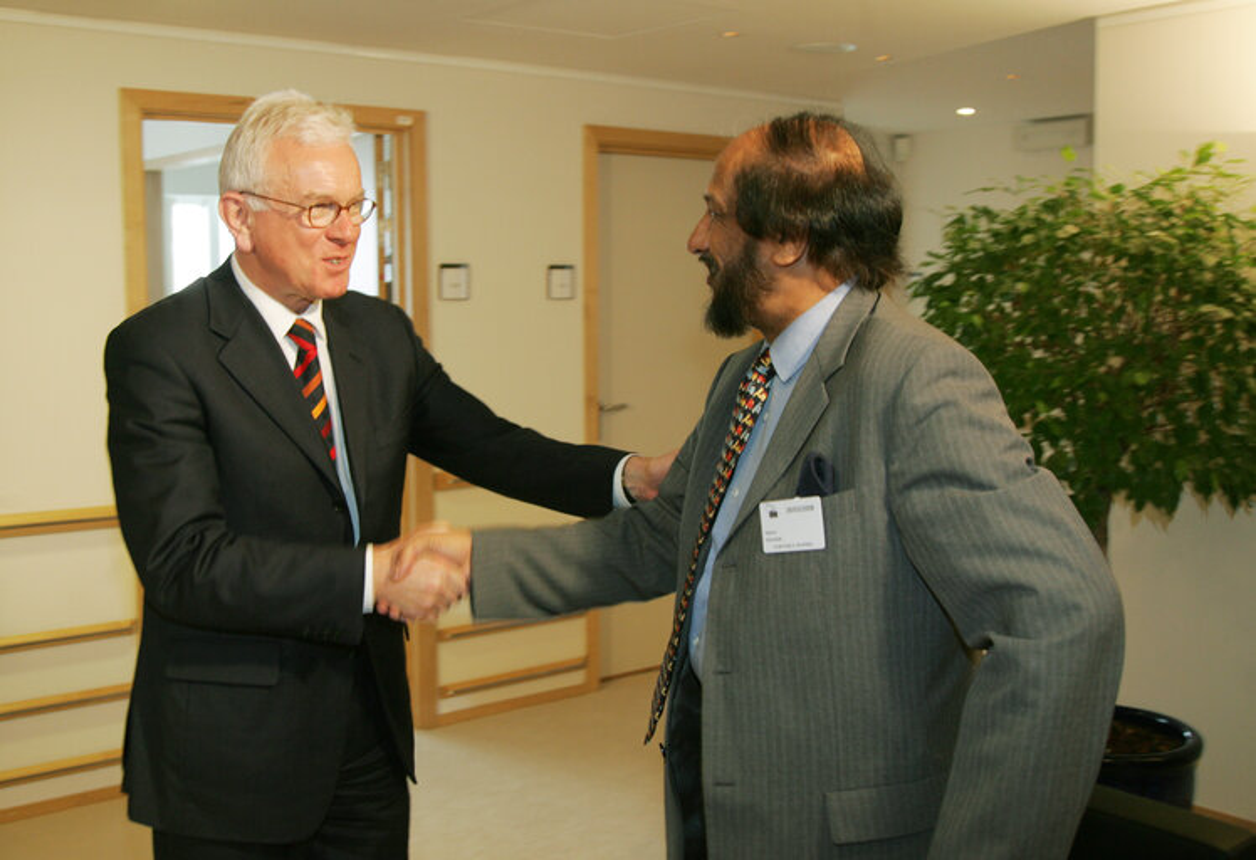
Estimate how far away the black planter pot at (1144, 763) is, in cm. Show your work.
Endpoints: (1106, 745), (1197, 767)
Physical size: about 23.8 cm
Size in the image = sqrt((1197 - 1106)^2 + (767 - 745)^2) = 94 px
Focal length: about 1220 px
Distance = focal length * physical size / size in the image = 1220 * 23.8 / 94 = 308.9 cm
